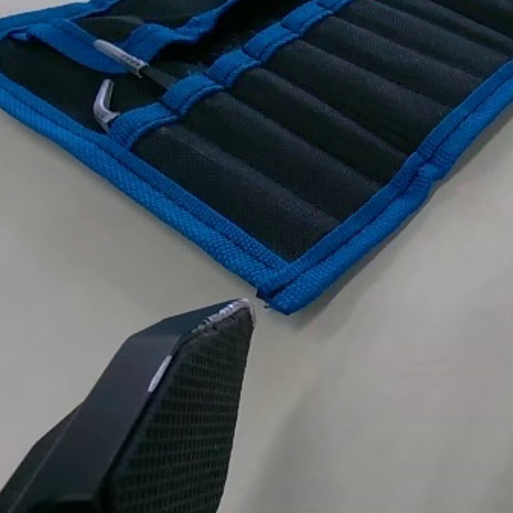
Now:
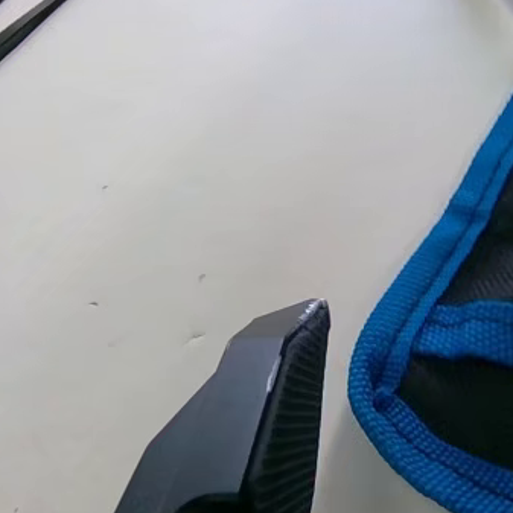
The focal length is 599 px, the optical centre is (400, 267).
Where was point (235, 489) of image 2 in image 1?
on the gripper
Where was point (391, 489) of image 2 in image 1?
out of view
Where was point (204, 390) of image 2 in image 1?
on the gripper
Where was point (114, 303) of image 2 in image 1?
out of view
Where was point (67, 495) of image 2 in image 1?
out of view
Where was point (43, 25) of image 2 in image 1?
out of view
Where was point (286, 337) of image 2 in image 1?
on the gripper
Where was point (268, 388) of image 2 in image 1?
on the gripper
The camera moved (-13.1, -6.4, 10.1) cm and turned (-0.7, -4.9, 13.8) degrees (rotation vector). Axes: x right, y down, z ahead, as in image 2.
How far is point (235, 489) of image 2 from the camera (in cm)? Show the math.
Match in image 1: it moves with the camera, so can't triangulate
Depth ≈ 5.7 cm
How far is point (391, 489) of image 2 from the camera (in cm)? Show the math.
Match in image 1: out of view, so can't triangulate
Depth ≈ 11.2 cm
